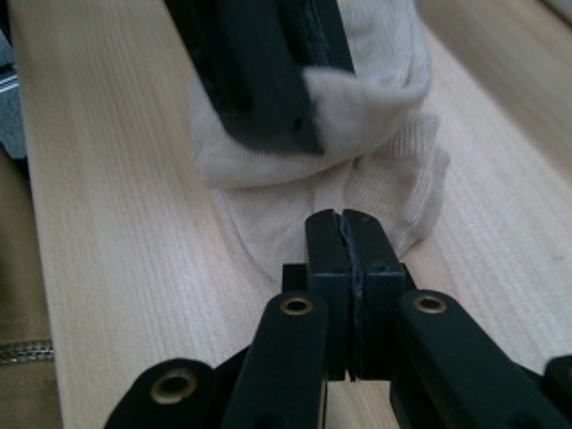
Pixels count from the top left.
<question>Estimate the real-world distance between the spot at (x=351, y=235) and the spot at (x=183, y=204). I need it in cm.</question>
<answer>The distance is about 8.1 centimeters.</answer>
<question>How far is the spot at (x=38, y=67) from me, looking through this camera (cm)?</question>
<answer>About 18.8 centimeters.</answer>
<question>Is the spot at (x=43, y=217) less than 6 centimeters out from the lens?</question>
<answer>No.</answer>
